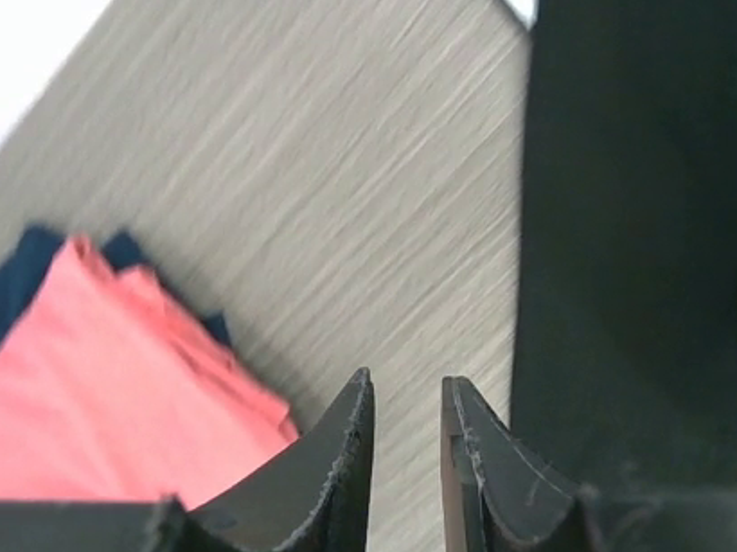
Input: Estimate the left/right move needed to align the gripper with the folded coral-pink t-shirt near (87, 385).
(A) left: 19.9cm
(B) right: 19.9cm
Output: A
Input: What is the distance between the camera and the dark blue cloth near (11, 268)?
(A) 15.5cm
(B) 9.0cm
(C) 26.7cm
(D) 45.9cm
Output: D
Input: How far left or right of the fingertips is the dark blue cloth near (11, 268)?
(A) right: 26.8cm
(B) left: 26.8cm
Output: B
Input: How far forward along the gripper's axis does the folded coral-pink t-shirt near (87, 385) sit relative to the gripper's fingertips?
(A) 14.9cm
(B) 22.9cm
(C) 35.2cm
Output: A
